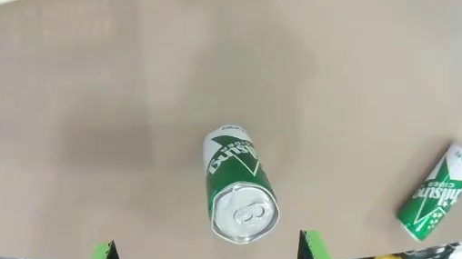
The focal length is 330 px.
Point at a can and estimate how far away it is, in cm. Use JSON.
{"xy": [244, 211], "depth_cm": 22.8}
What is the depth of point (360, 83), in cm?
31.9
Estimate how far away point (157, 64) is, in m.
0.323
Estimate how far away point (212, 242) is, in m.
0.398
